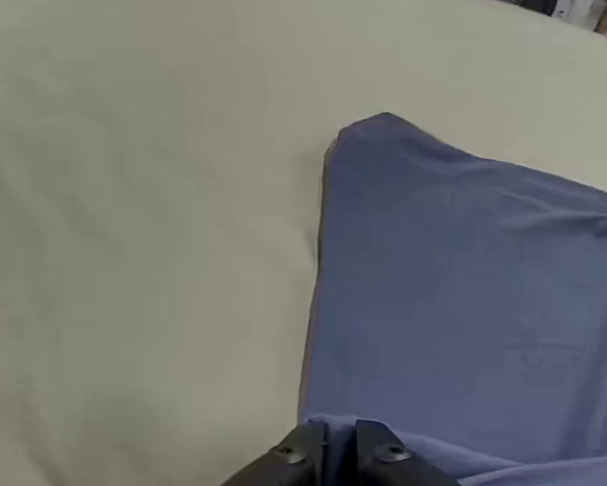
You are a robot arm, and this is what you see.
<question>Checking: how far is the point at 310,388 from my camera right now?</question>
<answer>Roughly 190mm from the viewpoint.</answer>
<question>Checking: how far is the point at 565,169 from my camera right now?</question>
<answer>Roughly 326mm from the viewpoint.</answer>
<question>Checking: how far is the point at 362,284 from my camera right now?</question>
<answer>Roughly 227mm from the viewpoint.</answer>
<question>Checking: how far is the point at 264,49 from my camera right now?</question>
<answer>Roughly 390mm from the viewpoint.</answer>
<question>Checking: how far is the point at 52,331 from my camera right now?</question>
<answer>Roughly 188mm from the viewpoint.</answer>
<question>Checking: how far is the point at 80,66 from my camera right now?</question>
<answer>Roughly 342mm from the viewpoint.</answer>
